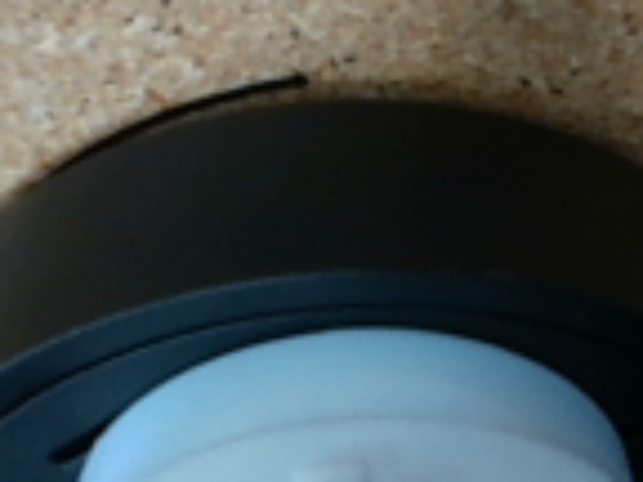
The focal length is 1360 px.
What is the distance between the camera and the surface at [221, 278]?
Approx. 13.3 cm.
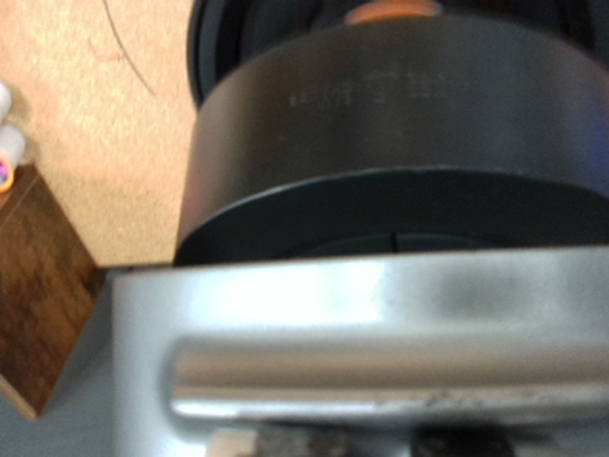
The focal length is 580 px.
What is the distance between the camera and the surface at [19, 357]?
Approx. 52.1 cm.
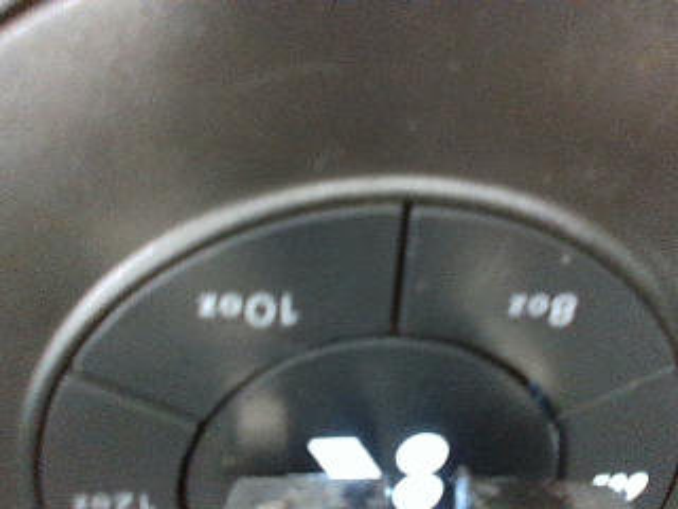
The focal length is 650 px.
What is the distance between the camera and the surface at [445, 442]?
Approx. 6.5 cm.
